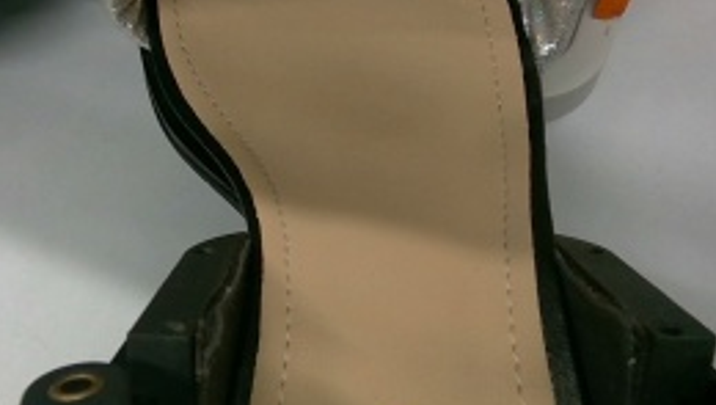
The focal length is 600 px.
Which object has the greater depth, pixel [700, 84] or pixel [312, 235]?
Pixel [700, 84].
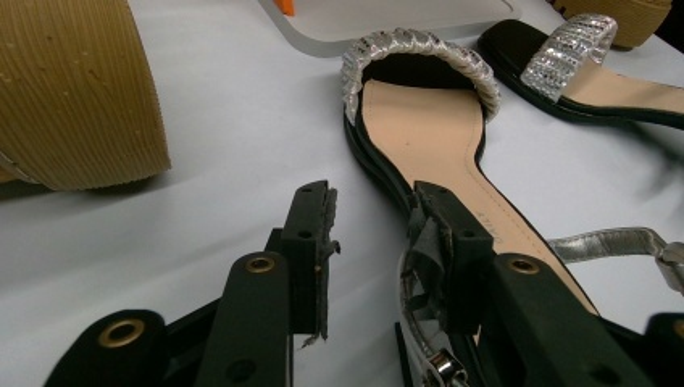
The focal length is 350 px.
Which object has the greater depth, pixel [487, 250] or pixel [623, 265]?
Pixel [623, 265].
